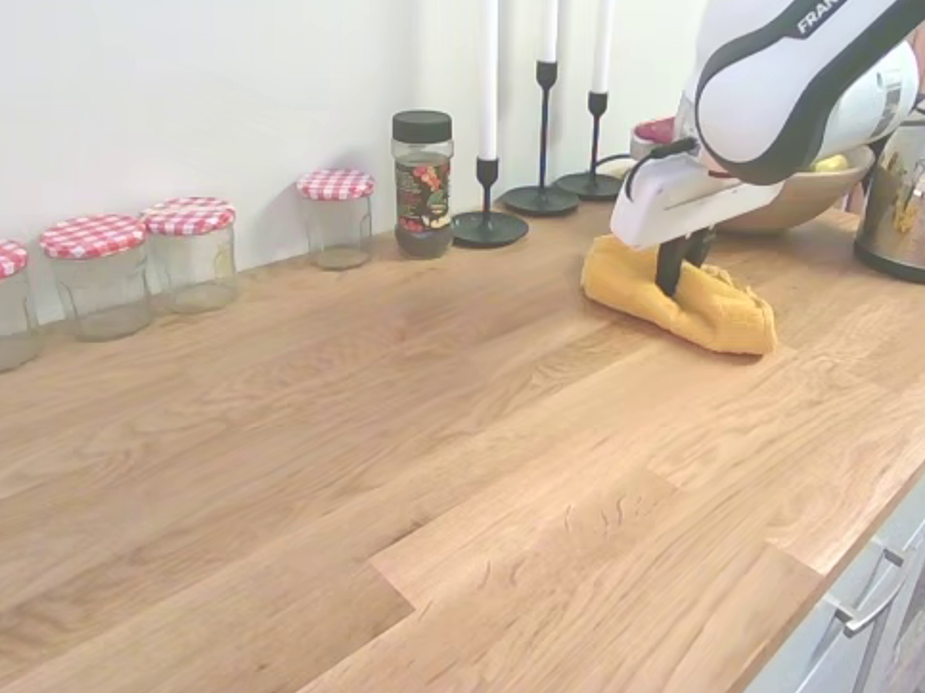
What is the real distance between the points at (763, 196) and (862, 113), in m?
0.236
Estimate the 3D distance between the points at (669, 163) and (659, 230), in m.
0.061
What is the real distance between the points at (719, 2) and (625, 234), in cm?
19.8
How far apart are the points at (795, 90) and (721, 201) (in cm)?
24.3
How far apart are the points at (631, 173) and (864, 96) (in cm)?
18.6
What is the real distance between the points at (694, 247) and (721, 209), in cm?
4.8
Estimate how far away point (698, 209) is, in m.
0.677
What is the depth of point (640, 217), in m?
0.631
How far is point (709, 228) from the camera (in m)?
0.723
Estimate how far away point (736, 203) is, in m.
0.711
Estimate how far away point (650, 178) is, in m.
0.621
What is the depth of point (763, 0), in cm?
54.5
